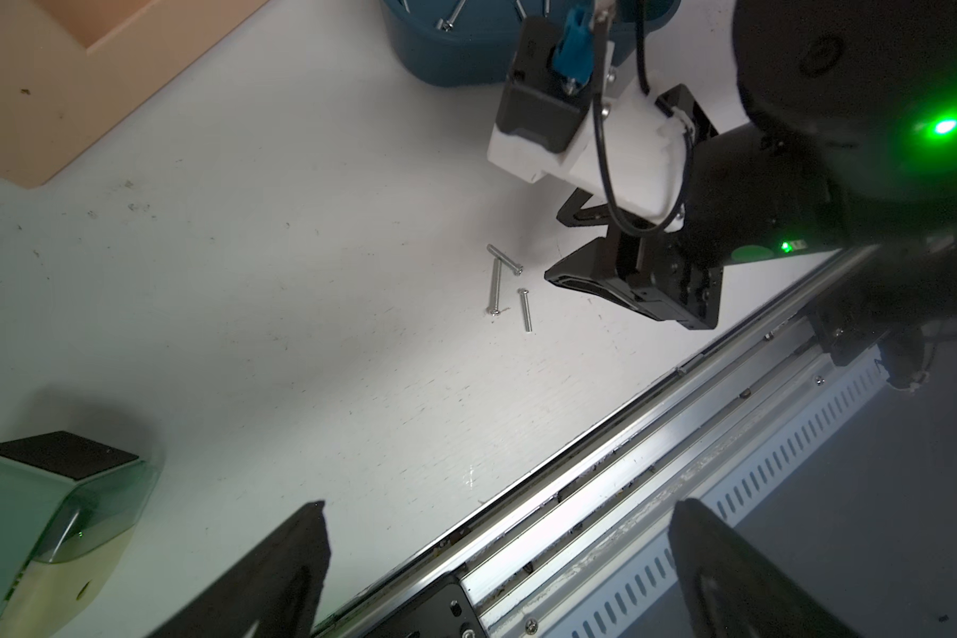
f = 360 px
Operator: Should the hand be moved left or right to match up with the screw located at <522, 291>?
Robot: right
Operator: If the hand keeps moving straight where it points, how far until the fingertips are level with the screw located at <522, 291> (m)?
Robot: 0.212
